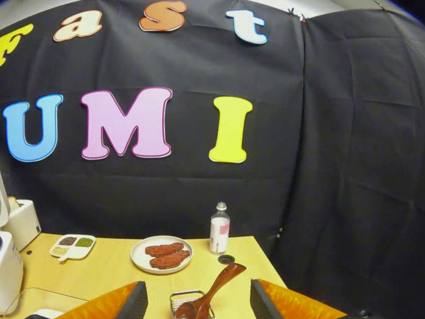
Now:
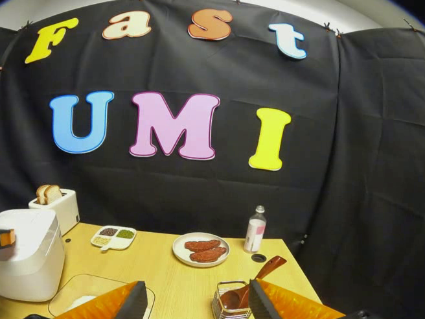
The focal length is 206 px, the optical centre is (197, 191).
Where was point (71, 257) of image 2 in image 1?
[31, 269]
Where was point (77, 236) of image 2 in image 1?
[38, 248]
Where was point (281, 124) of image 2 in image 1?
[242, 112]
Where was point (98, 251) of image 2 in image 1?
[57, 262]
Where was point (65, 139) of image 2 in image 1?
[19, 148]
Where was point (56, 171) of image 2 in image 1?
[14, 182]
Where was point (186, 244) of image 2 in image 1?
[146, 249]
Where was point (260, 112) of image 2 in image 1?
[217, 101]
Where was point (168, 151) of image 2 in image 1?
[121, 151]
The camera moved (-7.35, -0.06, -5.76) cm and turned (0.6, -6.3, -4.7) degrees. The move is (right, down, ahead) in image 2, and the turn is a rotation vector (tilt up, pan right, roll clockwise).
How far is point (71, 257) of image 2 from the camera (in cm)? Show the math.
Match in image 1: (31, 269)
Lens distortion: too large to triangulate
Estimated depth ≈ 56.4 cm
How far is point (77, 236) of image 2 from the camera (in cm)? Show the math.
Match in image 1: (38, 248)
Lens distortion: too large to triangulate
Estimated depth ≈ 69.4 cm
